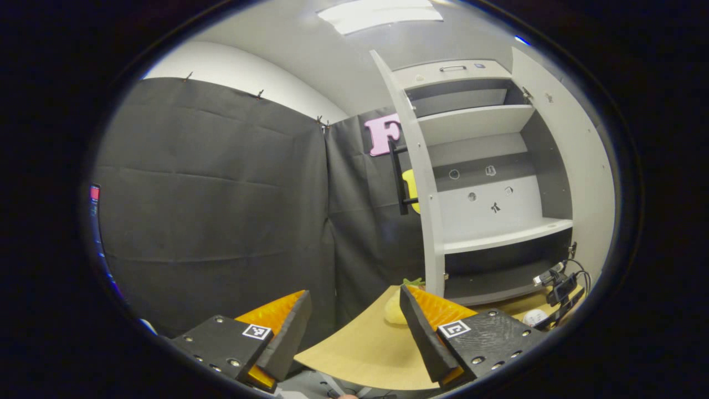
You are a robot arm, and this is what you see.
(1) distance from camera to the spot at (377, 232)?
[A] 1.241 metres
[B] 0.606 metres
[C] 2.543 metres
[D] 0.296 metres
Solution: A
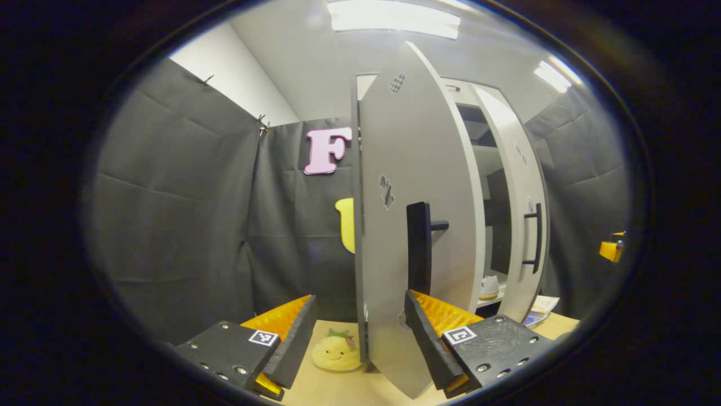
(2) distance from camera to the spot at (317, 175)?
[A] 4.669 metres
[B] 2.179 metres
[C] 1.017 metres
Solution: C
